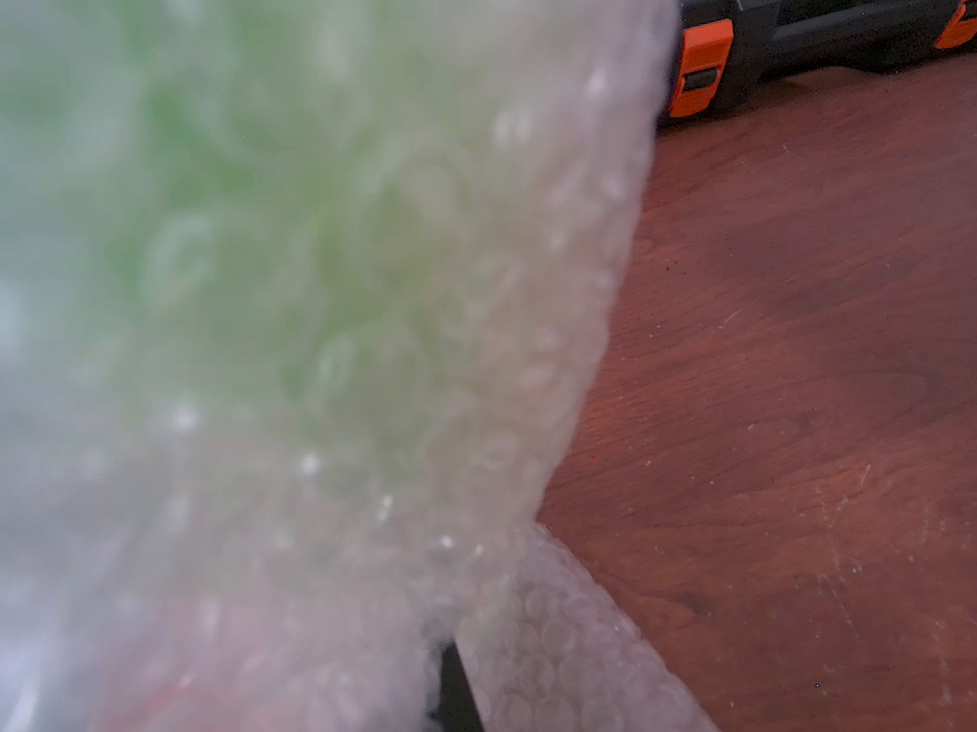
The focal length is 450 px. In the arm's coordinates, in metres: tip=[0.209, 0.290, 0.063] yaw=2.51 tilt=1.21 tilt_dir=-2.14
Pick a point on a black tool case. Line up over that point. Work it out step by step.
Black tool case: at (777, 41)
Where the gripper would land: (452, 697)
Offset right in the picture ~ 0.242 m
Offset up in the picture ~ 0.350 m
Picture right, in the arm's axes = (cos(yaw), sin(yaw)) = (cos(2.51), sin(2.51)) = (-0.807, 0.590)
Picture up, in the arm's axes = (-sin(yaw), cos(yaw)) = (-0.590, -0.807)
Move = offset right * picture right + offset up * picture up = 0.242 * (-0.807, 0.590) + 0.350 * (-0.590, -0.807) = (-0.402, -0.140) m
Goal = tip + move = (0.209, 0.290) + (-0.402, -0.140) = (-0.193, 0.150) m
Length of the move = sqrt((-0.402)**2 + (-0.140)**2) = 0.426 m
Lined up already (within 0.02 m)? 0.426 >= 0.02, so no
